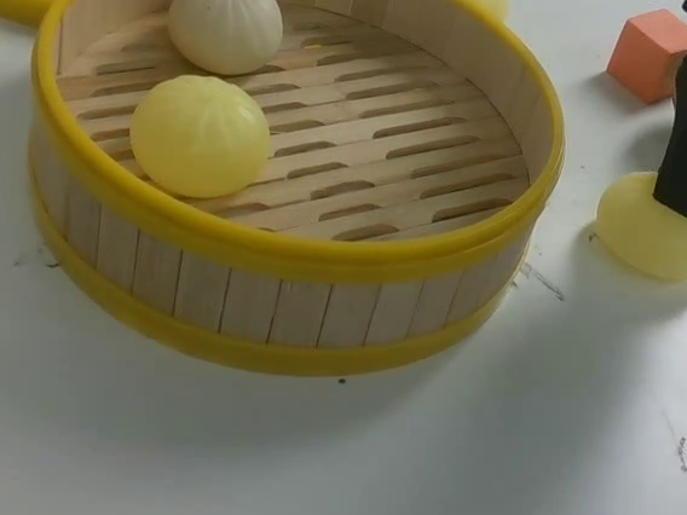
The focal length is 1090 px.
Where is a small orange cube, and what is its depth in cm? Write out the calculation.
Location: (651, 56)
Endpoints: (630, 92), (672, 13)
Apparent span = sqrt((672 - 630)**2 + (92 - 13)**2) = 89 px
True span ~ 5.2 cm
Depth = focal length * true span / apparent span = 1090 * 5.2 / 89 = 63.7 cm
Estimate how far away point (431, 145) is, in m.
0.510
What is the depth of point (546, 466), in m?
0.427
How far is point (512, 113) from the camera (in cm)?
51.7
